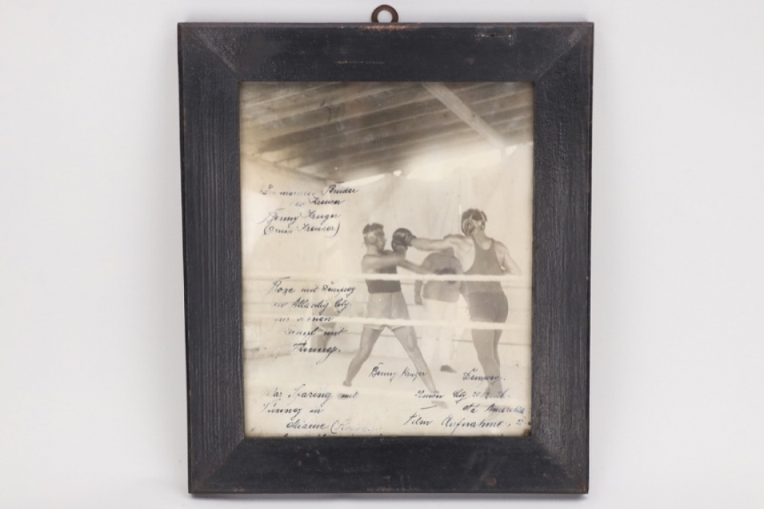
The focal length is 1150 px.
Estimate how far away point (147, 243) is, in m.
0.765
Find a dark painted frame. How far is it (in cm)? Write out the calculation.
Position in the image: (224, 259)
Edge pixels: (380, 27), (395, 489)
Size in pixels = sqrt((395 - 380)^2 + (489 - 27)^2) = 462 px
True size ≈ 29.8 cm
Distance = focal length * true size / size in pixels = 1150 * 29.8 / 462 = 74.2 cm
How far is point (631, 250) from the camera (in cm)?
76.3
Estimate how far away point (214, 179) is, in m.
0.740
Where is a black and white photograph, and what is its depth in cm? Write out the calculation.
Position in the image: (386, 259)
Edge pixels: (386, 85), (389, 433)
Size in pixels = sqrt((389 - 386)^2 + (433 - 85)^2) = 348 px
True size ≈ 22.6 cm
Distance = focal length * true size / size in pixels = 1150 * 22.6 / 348 = 74.7 cm
